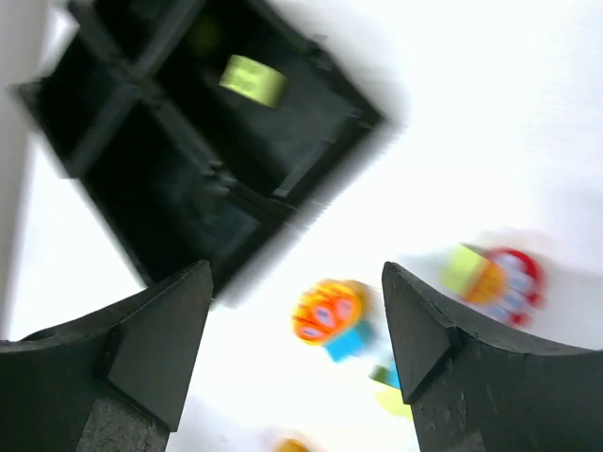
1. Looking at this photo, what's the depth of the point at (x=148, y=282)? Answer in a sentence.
Relative to the camera, the point at (x=148, y=282) sits at a depth of 0.316 m.
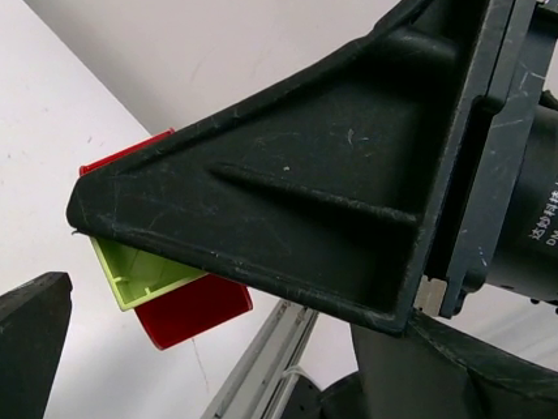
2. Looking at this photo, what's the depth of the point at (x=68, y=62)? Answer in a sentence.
Relative to the camera, the point at (x=68, y=62) sits at a depth of 0.741 m.
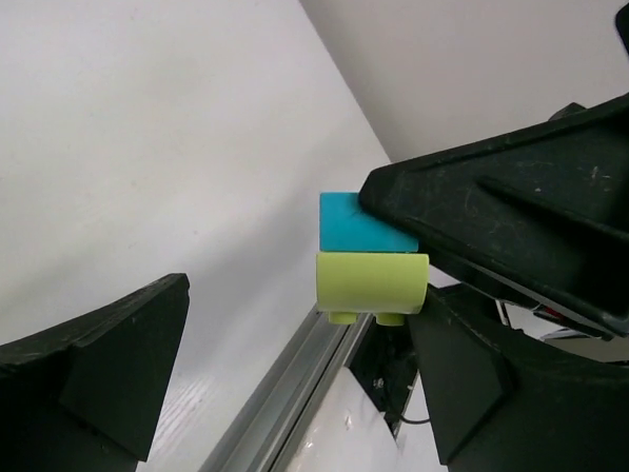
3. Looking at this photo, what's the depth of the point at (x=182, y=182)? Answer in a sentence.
Relative to the camera, the point at (x=182, y=182) sits at a depth of 0.362 m.
